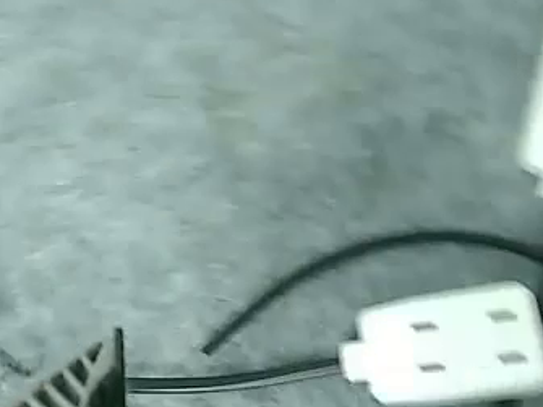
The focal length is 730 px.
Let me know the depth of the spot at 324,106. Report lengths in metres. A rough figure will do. The spot at 324,106 sits about 0.26 metres away.
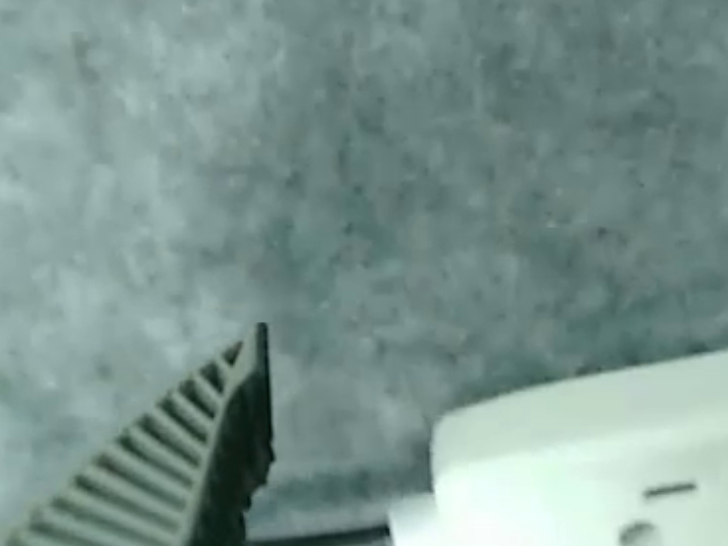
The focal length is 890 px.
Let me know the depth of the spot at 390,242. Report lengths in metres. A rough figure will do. The spot at 390,242 sits about 0.13 metres away.
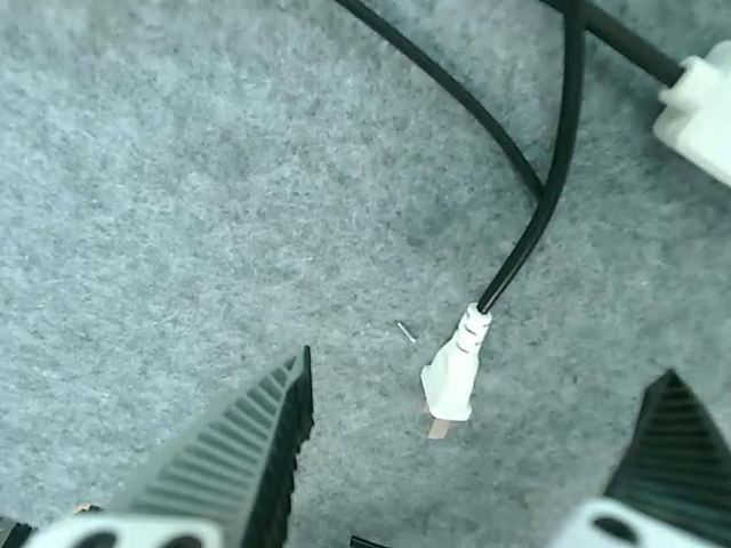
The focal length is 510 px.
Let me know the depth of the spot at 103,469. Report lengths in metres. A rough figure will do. The spot at 103,469 sits about 0.22 metres away.
